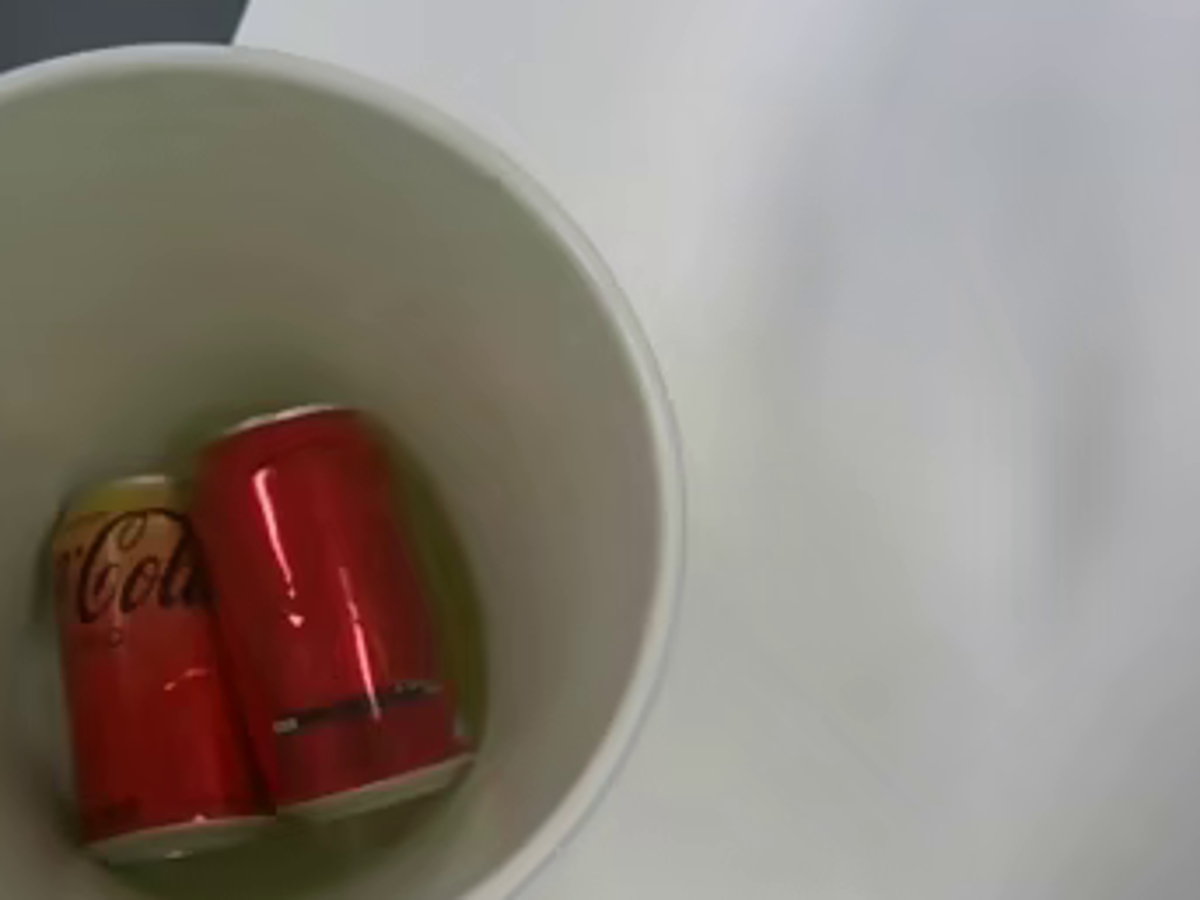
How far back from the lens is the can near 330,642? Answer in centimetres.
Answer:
40.0cm
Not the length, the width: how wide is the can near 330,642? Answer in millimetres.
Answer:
64mm
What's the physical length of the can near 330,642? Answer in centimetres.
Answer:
12.3cm
